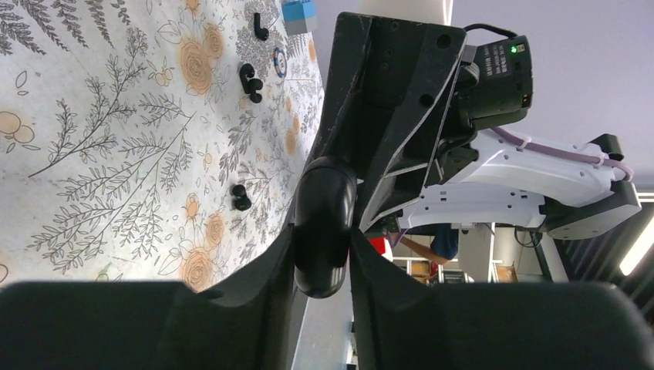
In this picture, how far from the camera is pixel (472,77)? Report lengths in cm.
24.9
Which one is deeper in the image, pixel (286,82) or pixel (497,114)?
pixel (286,82)
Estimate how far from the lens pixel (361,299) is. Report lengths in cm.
9.2
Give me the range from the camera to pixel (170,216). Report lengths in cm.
24.4
